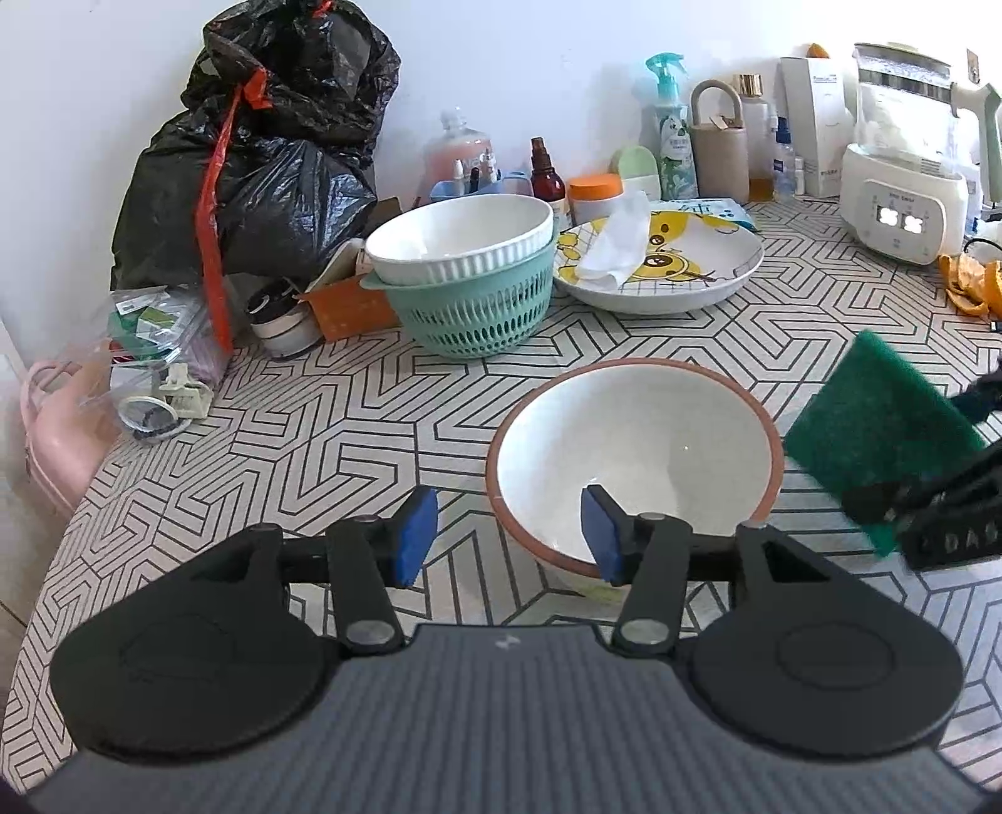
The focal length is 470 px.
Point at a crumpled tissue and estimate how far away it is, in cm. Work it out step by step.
Pixel: (617, 245)
Edge pixels: (600, 231), (644, 259)
Size in pixels = sqrt((644 - 600)^2 + (259 - 231)^2) = 52 px
Physical size: about 4.9 cm
Distance = focal length * physical size / size in pixels = 470 * 4.9 / 52 = 44.3 cm
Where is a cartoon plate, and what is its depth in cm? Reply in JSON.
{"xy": [664, 267], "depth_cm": 41.5}
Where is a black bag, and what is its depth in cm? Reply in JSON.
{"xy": [263, 144], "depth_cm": 36.9}
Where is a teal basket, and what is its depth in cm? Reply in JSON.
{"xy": [476, 307], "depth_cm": 31.0}
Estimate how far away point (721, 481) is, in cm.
18.0
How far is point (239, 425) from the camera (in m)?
0.368
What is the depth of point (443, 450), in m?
0.292
